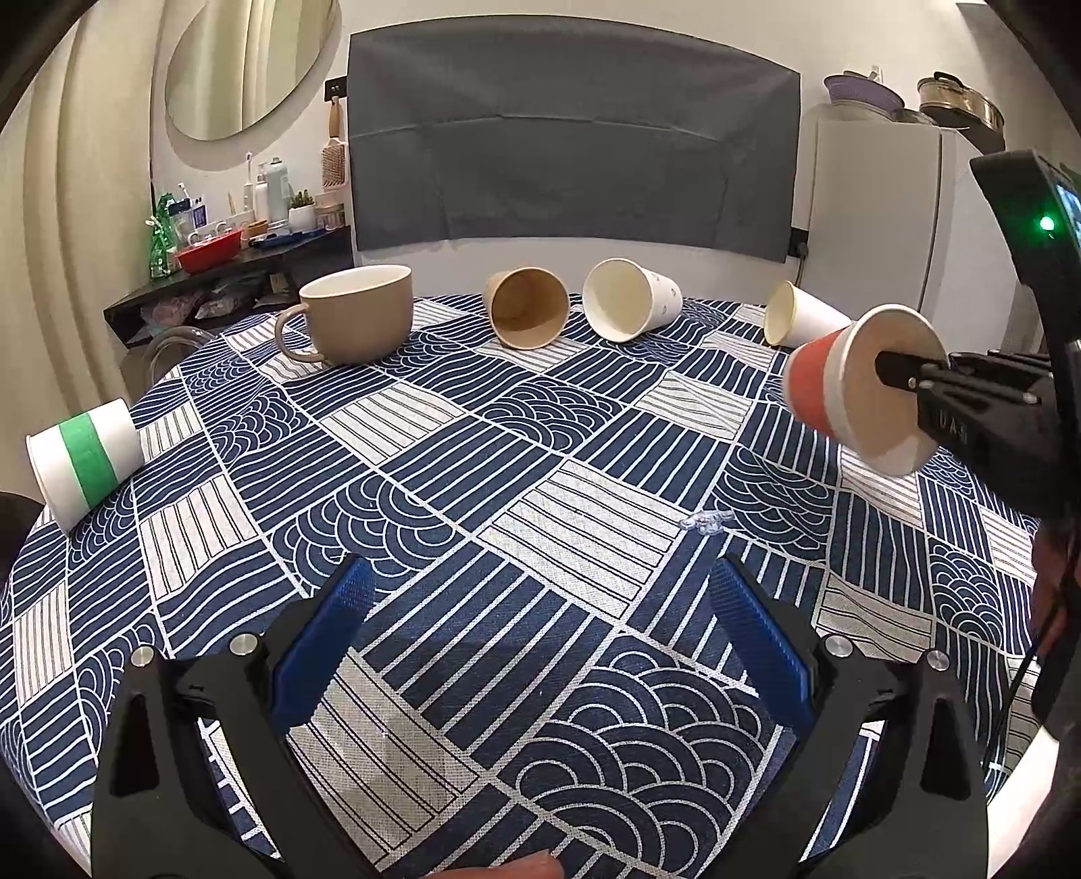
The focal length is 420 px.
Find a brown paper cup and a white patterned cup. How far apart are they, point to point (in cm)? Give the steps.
Brown paper cup: pixel (528, 308), depth ~ 35.8 cm
White patterned cup: pixel (627, 301), depth ~ 34.7 cm
Offset across the image ~ 8.8 cm
Depth offset = 35.8 - 34.7 = 1.1 cm
Distance = sqrt(offset across the image**2 + depth offset**2) = sqrt(8.8**2 + 1.1**2) = 8.9 cm
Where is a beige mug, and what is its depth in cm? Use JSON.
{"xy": [357, 312], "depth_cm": 28.4}
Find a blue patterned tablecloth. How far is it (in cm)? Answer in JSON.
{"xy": [472, 473], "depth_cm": 21.4}
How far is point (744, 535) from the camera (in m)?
0.180
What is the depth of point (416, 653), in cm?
13.0
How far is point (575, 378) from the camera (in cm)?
30.6
